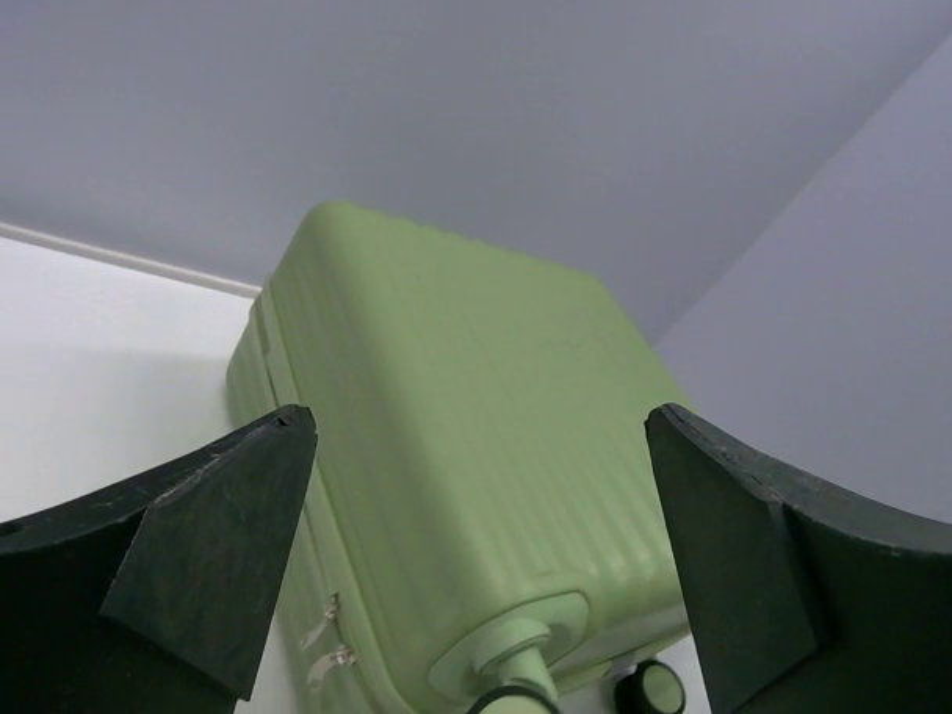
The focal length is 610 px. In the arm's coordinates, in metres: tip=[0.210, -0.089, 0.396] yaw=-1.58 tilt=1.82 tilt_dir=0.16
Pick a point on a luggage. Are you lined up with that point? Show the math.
Luggage: at (481, 550)
Where the gripper would land, going straight down: (267, 692)
Gap right in the image: about 0.089 m
Gap up in the image: about 0.100 m
Image right, in the arm's axes = (cos(yaw), sin(yaw)) = (cos(-1.58), sin(-1.58)) = (-0.009, -1.000)
Image up, in the arm's axes = (-sin(yaw), cos(yaw)) = (1.000, -0.009)
Move = gap right * image right + gap up * image up = 0.089 * (-0.009, -1.000) + 0.100 * (1.000, -0.009) = (0.099, -0.090) m
New position = tip + move = (0.210, -0.089) + (0.099, -0.090) = (0.309, -0.179) m
Length of the move = sqrt(0.099^2 + (-0.090)^2) = 0.134 m
Lined up (within 0.02 m)? 0.134 >= 0.02, so no
